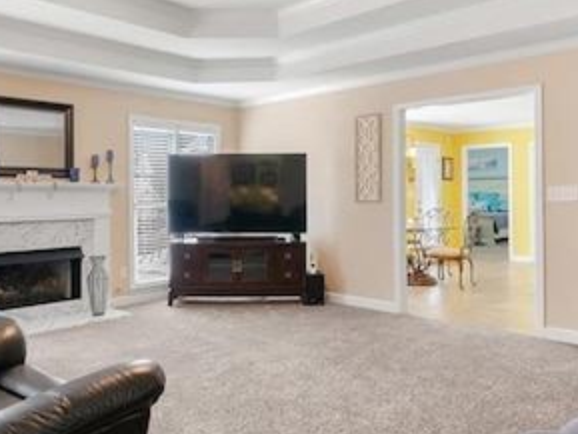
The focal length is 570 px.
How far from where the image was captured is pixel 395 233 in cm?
591

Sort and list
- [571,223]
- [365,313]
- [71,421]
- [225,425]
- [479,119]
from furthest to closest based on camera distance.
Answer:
[479,119]
[365,313]
[571,223]
[225,425]
[71,421]

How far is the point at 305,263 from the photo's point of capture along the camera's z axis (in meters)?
6.11

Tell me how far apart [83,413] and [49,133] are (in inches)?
176

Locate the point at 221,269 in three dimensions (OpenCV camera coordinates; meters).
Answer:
(-0.75, 0.55, 6.02)

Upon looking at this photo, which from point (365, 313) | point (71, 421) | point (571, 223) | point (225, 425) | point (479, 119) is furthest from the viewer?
point (479, 119)

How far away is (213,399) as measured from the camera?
3.30 meters

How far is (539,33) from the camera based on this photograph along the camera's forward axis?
4.50m

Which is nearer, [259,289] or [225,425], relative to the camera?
[225,425]

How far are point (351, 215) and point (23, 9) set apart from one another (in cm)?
380

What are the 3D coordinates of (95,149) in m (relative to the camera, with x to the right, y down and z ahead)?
(-2.04, -0.71, 5.72)

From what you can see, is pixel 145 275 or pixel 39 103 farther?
pixel 145 275

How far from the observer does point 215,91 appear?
642 centimetres

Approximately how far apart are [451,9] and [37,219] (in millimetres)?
4022

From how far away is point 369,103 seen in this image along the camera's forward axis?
6.02 metres

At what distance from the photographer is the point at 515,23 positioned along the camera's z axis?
4.38 m

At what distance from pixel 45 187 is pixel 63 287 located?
3.43 ft

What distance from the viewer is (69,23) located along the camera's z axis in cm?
429

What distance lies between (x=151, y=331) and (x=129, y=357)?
787mm

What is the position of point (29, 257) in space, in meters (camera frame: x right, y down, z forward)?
(-2.45, 0.37, 5.10)

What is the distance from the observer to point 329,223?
6458 millimetres

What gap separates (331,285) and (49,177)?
10.5 feet

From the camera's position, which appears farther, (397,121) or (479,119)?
(479,119)
